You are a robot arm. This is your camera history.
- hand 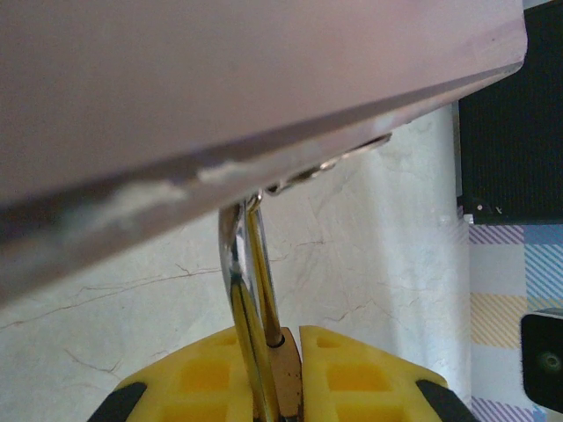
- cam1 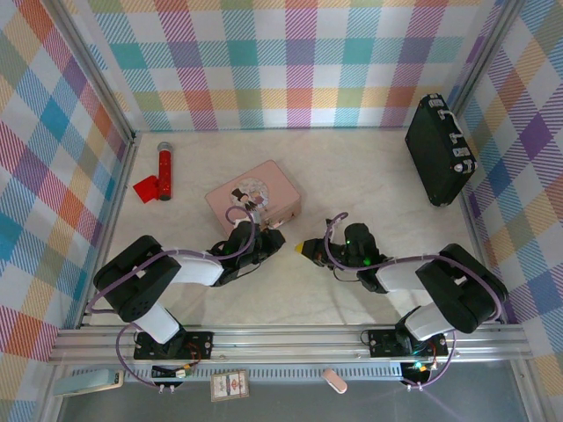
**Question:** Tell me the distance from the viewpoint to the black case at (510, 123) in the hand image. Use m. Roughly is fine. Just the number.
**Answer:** 0.47

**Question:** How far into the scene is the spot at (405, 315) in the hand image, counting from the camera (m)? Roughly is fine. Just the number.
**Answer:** 0.32

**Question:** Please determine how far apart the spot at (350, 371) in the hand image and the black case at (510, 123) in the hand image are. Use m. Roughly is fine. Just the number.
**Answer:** 0.53

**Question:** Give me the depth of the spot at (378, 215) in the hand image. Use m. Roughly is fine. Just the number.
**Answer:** 0.27

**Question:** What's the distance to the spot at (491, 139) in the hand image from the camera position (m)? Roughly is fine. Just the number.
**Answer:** 0.49

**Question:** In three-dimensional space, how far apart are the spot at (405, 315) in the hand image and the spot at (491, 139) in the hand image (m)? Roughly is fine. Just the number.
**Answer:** 0.32

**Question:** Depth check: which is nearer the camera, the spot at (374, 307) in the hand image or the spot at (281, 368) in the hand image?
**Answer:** spot at (281, 368) in the hand image

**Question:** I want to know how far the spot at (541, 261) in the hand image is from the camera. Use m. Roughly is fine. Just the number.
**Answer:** 0.56

